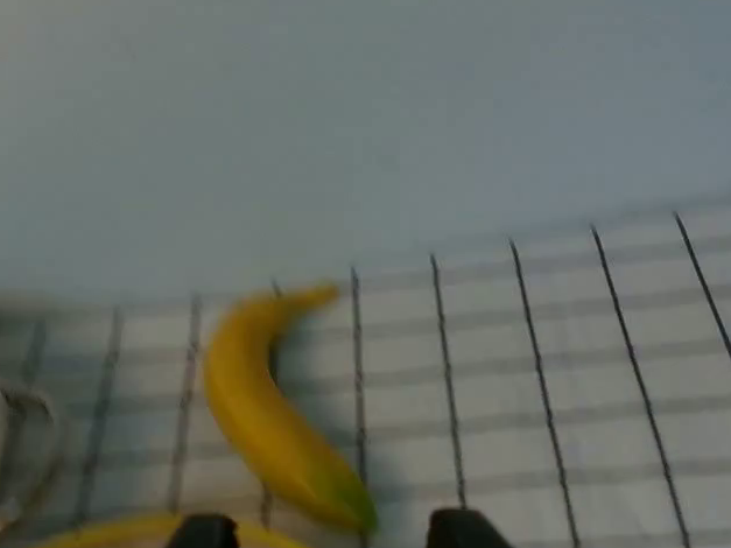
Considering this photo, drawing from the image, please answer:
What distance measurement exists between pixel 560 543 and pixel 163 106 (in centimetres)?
28.8

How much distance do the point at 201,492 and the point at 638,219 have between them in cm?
29.7

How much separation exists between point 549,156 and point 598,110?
36 millimetres

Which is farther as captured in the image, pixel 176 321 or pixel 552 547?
pixel 176 321

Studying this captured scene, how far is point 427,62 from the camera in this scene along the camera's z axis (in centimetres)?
53.8

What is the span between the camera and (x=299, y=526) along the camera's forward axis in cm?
50.1

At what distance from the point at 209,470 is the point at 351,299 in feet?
0.448

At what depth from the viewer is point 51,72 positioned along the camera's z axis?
1.697 ft

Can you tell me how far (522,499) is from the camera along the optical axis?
1.635 feet

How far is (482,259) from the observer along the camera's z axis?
62.1cm

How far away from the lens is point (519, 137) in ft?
1.896

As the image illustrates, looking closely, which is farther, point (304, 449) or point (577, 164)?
point (577, 164)

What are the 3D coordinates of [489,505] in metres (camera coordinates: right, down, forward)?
(0.058, 0.109, 0.498)

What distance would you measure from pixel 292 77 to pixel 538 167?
0.491 ft

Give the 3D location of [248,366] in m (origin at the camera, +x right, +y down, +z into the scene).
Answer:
(-0.060, 0.048, 0.542)

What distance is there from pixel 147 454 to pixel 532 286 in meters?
0.232

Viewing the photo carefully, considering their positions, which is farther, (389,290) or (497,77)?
(389,290)

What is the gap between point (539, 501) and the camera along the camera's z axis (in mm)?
496

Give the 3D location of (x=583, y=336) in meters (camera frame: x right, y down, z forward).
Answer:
(0.115, 0.033, 0.568)

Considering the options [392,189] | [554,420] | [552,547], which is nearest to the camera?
[552,547]

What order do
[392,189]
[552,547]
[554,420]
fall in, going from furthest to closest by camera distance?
1. [392,189]
2. [554,420]
3. [552,547]

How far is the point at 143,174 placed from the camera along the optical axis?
56.5cm

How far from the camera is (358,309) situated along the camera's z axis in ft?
1.978
